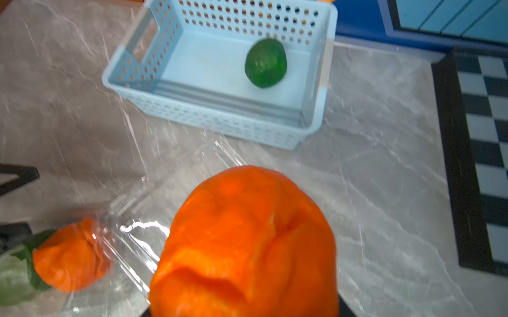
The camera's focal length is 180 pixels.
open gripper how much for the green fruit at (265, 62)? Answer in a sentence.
It's about 6.9cm across.
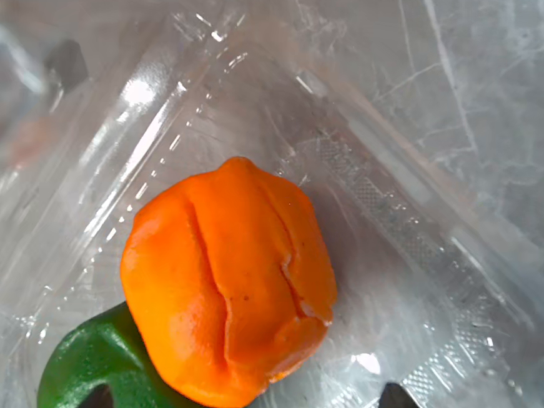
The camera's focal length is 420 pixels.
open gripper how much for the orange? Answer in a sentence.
It's about 6.5cm across.
